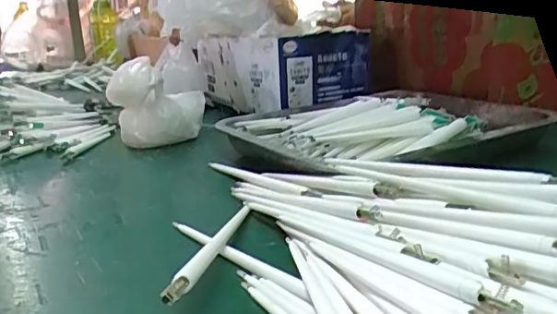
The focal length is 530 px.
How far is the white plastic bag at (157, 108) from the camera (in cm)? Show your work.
Edges: (106, 98), (205, 98)
True span ≈ 13.1 cm
Span in the image = 205 − 106 = 99 px
Distance from the camera = focal length × true span ÷ span in the image = 530 × 13.1 ÷ 99 = 70.1 cm
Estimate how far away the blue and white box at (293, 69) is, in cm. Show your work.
Edges: (201, 78), (367, 63)
True span ≈ 27.2 cm
Span in the image = √((367 − 201)² + (78 − 63)²) = 167 px
Distance from the camera = focal length × true span ÷ span in the image = 530 × 27.2 ÷ 167 = 86.3 cm
